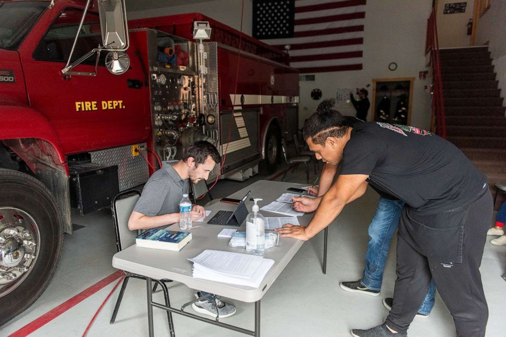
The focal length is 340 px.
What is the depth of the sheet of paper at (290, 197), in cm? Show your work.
Edges: (281, 194), (314, 198)
Physical span across the view ≈ 24.8 cm
Apparent span = √((314 - 281)² + (198 - 194)²) = 33 px
Distance from the camera = focal length · physical span / apparent span = 340 · 24.8 / 33 = 255.5 cm
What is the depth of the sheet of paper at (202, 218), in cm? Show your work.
Edges: (198, 222), (210, 210)
Physical span across the view ≈ 10.0 cm
Apparent span = √((210 - 198)² + (222 - 210)²) = 17 px
Distance from the camera = focal length · physical span / apparent span = 340 · 10.0 / 17 = 200.0 cm
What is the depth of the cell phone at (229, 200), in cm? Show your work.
Edges: (220, 199), (239, 202)
Physical span across the view ≈ 13.7 cm
Apparent span = √((239 - 220)² + (202 - 199)²) = 19 px
Distance from the camera = focal length · physical span / apparent span = 340 · 13.7 / 19 = 245.2 cm
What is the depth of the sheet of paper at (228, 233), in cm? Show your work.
Edges: (217, 236), (236, 229)
Physical span across the view ≈ 10.9 cm
Apparent span = √((236 - 217)² + (236 - 229)²) = 20 px
Distance from the camera = focal length · physical span / apparent span = 340 · 10.9 / 20 = 185.3 cm
